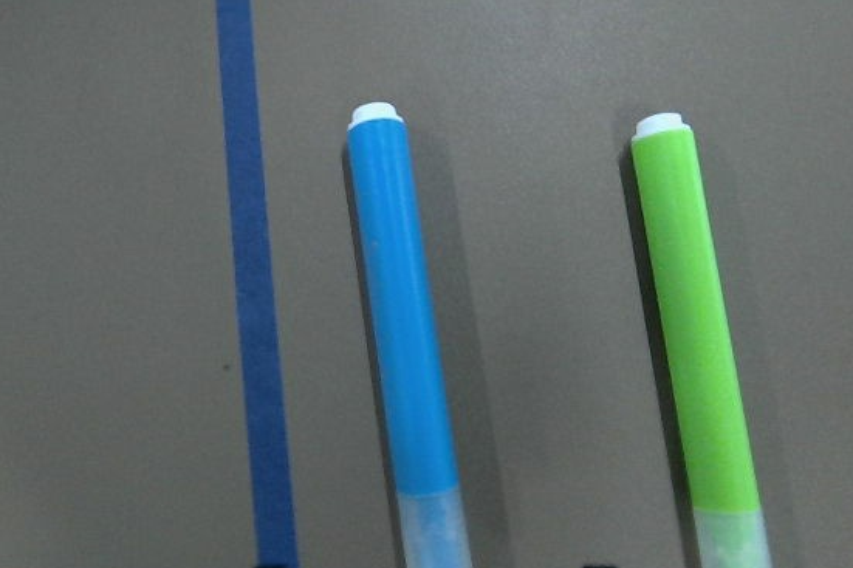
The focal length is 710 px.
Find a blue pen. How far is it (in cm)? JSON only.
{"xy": [403, 331], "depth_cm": 17.4}
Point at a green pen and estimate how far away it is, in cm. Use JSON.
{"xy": [697, 331], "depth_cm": 17.3}
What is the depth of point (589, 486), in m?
0.178
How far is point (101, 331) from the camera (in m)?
0.190
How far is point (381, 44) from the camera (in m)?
0.204
